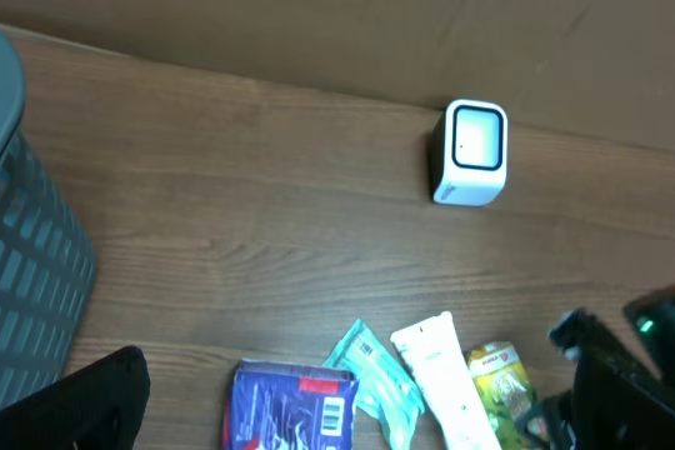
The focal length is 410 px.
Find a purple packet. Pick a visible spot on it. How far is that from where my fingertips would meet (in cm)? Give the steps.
Where the fingertips would meet: at (350, 369), depth ≈ 9.5 cm
Purple packet: at (290, 413), depth ≈ 37.7 cm
Ahead = object depth - fingertip depth = 37.7 - 9.5 = 28.2 cm
Right of the fingertips ≈ -5.9 cm
Down from the fingertips ≈ 14.1 cm
Total distance = √(ahead² + right² + down²) = √(28.2² + (-5.9)² + 14.1²) = 32.1 cm
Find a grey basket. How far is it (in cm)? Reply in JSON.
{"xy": [23, 250], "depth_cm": 27.9}
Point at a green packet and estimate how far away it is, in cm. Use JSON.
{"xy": [390, 395], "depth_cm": 43.5}
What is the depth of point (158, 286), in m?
0.457
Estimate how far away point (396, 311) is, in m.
0.504
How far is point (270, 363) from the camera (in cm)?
42.7
